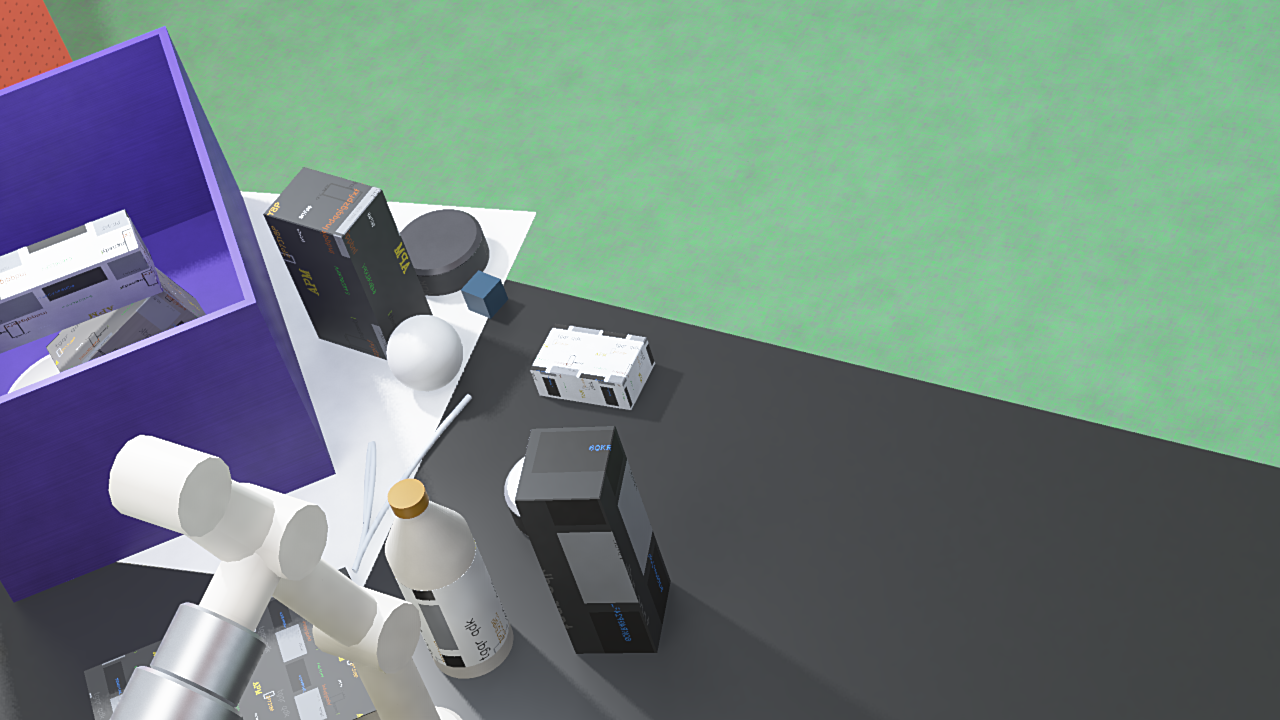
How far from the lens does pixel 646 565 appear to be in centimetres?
240.9

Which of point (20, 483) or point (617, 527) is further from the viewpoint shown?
point (20, 483)

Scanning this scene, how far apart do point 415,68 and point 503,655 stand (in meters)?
2.013

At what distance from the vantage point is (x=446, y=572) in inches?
93.15

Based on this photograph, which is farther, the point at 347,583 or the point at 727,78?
the point at 727,78

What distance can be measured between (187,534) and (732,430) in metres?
0.682

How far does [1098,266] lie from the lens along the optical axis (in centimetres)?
377.9

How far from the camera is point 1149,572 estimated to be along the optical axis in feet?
7.783

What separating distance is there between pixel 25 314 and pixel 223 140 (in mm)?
1778

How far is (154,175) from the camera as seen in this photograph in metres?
2.871

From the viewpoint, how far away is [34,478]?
2545 millimetres

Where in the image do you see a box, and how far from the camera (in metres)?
[346, 260], 2.633 metres

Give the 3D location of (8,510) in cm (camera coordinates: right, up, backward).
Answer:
(-53.3, -12.7, -255.9)

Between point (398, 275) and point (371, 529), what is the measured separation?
0.245 meters

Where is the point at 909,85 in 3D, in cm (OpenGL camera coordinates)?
(36.3, 37.0, -408.5)

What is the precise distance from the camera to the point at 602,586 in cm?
237.5

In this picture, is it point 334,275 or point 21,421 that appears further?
point 334,275

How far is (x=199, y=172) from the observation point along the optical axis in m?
2.884
